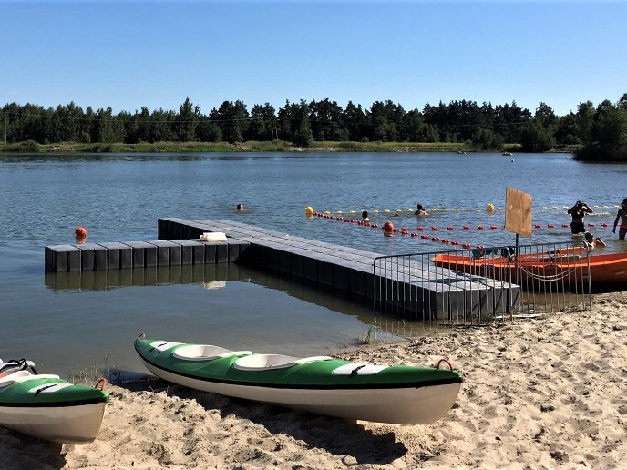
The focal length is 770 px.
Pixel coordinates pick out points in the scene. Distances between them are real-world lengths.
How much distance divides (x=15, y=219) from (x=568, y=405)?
27.3 meters

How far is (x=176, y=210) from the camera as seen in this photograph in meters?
38.2

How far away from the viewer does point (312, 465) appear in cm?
683

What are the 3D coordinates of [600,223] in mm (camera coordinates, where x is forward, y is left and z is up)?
(31999, -11714, 466)

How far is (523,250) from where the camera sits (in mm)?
19891

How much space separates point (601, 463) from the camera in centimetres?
679

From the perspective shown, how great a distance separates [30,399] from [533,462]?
4.62 metres

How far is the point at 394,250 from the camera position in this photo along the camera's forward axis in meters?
22.8

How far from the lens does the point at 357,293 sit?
15138 millimetres

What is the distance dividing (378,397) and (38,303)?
9.61 meters

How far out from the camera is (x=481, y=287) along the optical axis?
13156mm

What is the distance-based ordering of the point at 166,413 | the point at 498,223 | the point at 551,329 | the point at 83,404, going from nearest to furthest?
1. the point at 83,404
2. the point at 166,413
3. the point at 551,329
4. the point at 498,223

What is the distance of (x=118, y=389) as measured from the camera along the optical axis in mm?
9325

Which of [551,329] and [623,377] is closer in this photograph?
[623,377]

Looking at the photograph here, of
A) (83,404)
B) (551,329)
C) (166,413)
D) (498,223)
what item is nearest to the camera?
(83,404)

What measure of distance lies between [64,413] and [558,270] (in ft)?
35.8

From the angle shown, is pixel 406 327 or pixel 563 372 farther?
pixel 406 327

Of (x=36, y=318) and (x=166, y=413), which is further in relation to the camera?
(x=36, y=318)

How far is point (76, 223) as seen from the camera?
3052 cm

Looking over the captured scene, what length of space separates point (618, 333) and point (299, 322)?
16.8 feet

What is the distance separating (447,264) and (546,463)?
9394mm

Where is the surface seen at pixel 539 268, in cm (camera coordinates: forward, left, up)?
(1537, -444, -66)

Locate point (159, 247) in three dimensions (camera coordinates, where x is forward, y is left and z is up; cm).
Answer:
(1878, 378, -30)
